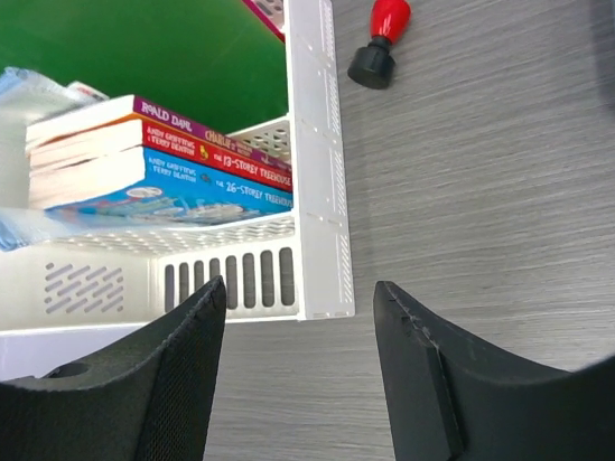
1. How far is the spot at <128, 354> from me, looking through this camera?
3.3 inches
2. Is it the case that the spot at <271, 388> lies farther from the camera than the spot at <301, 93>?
yep
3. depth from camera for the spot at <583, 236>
12.5 inches
